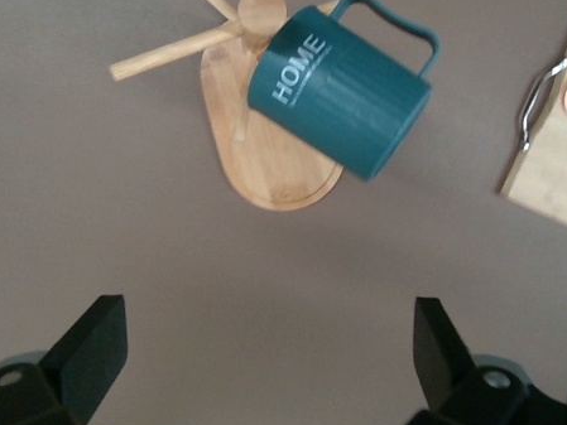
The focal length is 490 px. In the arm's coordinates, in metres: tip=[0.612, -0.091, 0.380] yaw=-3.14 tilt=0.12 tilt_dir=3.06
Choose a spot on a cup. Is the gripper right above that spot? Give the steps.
Cup: at (323, 82)
Going straight down, the gripper lands at: (249, 165)
Error right in the picture: about 0.042 m
Error up in the picture: about 0.084 m
Picture right, in the arm's axes = (cos(yaw), sin(yaw)) = (cos(-3.14), sin(-3.14)) = (-1.000, -0.002)
Picture up, in the arm's axes = (-sin(yaw), cos(yaw)) = (0.002, -1.000)
Move = error right * picture right + error up * picture up = 0.042 * (-1.000, -0.002) + 0.084 * (0.002, -1.000) = (-0.042, -0.084) m
Goal = tip + move = (0.612, -0.091) + (-0.042, -0.084) = (0.570, -0.175) m
Length of the move = sqrt((-0.042)^2 + (-0.084)^2) = 0.094 m
Lined up (within 0.02 m)? 0.094 >= 0.02, so no
